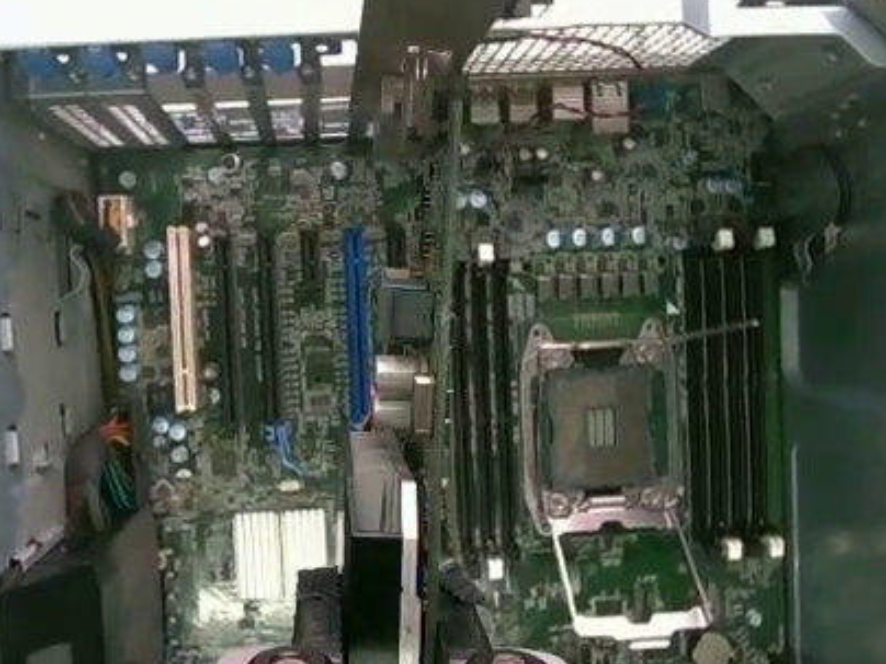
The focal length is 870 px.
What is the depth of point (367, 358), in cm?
40.7
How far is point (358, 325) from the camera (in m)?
0.408
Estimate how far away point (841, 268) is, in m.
0.373
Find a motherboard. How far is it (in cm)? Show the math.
Location: (610, 498)
Endpoints: (125, 412), (775, 386)
Span in the image = √((775 - 125)² + (412 - 386)²) = 651 px
True span ≈ 31.3 cm
Distance = focal length × true span / span in the image = 870 × 31.3 / 651 = 41.8 cm
